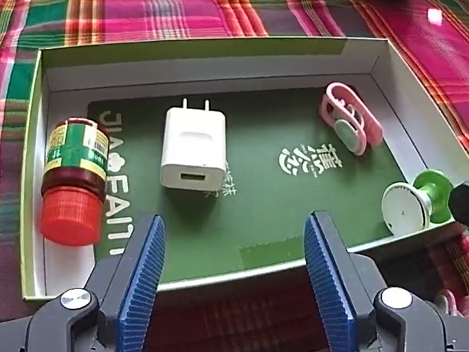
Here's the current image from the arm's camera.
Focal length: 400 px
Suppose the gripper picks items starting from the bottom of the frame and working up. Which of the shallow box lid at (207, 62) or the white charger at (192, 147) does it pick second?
The shallow box lid
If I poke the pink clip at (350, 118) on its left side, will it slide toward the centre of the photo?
No
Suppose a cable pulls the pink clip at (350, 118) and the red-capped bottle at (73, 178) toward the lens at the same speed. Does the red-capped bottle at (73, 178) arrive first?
Yes
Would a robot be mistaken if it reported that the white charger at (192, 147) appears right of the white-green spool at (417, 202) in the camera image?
Yes
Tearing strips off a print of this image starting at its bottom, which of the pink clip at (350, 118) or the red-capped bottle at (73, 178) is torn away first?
The red-capped bottle
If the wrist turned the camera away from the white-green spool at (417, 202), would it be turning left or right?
Left
